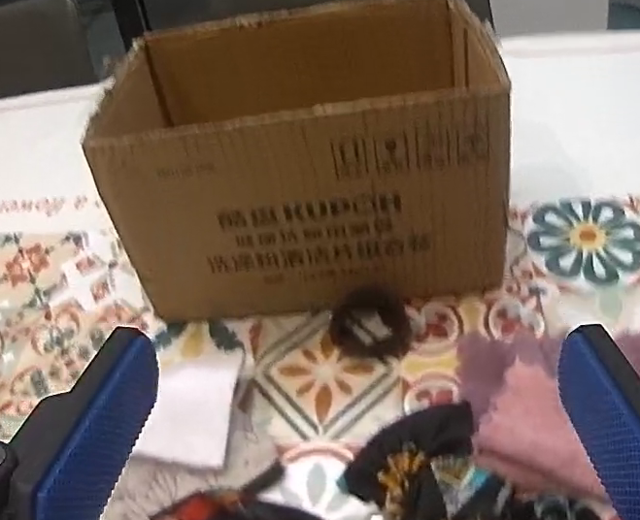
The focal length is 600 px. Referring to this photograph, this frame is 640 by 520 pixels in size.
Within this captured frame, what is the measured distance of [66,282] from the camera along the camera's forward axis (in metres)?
0.458

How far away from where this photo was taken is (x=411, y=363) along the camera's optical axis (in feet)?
1.164

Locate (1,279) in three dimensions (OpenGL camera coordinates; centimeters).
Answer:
(-27.8, -2.6, -47.3)

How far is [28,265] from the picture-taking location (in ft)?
1.582

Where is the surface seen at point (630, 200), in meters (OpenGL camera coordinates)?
(0.240, 0.040, -0.419)

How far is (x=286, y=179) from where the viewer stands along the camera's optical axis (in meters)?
0.315

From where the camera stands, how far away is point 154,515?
29.0 cm

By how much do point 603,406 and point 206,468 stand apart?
0.848 ft

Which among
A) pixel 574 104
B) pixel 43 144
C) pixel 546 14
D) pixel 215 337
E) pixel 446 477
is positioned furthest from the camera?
pixel 546 14

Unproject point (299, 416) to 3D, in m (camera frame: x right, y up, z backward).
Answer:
(-0.012, -0.092, -0.342)

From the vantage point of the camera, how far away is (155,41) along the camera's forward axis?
40.3cm

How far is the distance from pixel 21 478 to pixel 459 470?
21.6 centimetres

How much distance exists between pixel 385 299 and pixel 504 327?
7.7 centimetres

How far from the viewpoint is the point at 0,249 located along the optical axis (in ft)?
1.655

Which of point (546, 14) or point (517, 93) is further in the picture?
point (546, 14)

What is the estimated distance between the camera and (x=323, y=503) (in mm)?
300

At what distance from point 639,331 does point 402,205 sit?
0.172 m

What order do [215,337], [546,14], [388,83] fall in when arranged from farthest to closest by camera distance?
[546,14] → [388,83] → [215,337]

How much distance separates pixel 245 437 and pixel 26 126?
55.3 cm

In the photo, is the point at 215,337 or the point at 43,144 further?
the point at 43,144

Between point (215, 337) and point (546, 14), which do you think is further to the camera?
point (546, 14)

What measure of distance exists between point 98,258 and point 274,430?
0.753ft

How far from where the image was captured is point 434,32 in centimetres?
39.9
